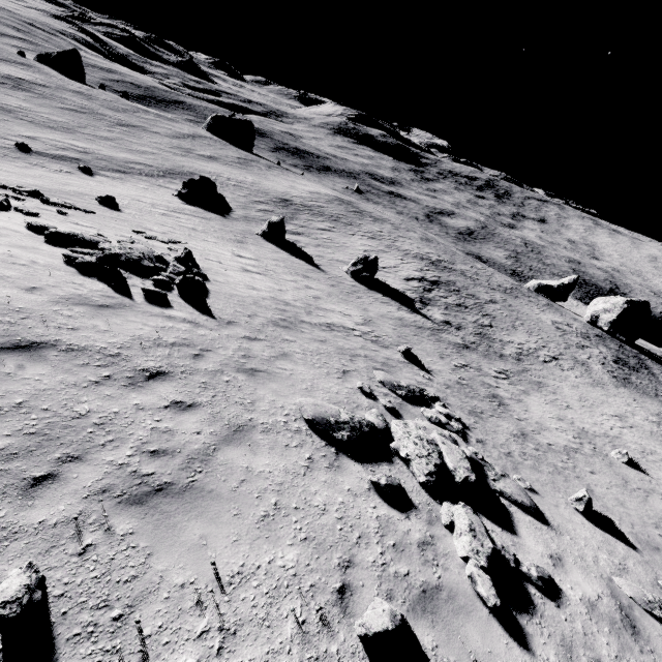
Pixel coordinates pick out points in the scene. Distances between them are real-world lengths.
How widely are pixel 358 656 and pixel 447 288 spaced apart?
3446 cm

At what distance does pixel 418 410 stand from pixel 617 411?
65.3 feet

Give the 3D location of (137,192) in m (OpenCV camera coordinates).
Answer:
(-17.68, -12.59, 30.17)

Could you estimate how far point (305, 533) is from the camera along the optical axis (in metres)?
4.95

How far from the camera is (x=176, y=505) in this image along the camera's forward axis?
15.0ft

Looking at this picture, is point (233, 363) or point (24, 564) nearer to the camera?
point (24, 564)

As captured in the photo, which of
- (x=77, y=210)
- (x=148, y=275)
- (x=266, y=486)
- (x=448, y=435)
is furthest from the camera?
(x=77, y=210)

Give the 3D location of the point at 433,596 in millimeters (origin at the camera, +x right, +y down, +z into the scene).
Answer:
(1519, 3917, 4887)

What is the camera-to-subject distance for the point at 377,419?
28.7 feet

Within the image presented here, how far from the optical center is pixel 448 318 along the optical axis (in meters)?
27.3

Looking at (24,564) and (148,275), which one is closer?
(24,564)

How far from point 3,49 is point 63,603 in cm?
12830

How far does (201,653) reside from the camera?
3332 millimetres

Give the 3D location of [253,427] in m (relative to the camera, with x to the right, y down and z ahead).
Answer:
(-1.54, 1.93, 6.61)

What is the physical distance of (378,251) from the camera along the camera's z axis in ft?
125

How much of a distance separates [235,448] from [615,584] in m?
8.44

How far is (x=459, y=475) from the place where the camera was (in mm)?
7621

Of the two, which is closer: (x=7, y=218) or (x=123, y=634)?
(x=123, y=634)

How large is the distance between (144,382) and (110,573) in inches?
139

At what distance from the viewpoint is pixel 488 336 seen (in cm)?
2686

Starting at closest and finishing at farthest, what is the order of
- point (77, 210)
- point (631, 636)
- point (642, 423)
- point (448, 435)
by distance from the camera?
point (631, 636), point (448, 435), point (77, 210), point (642, 423)

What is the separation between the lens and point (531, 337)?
30516 mm

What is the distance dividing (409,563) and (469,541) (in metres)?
1.39
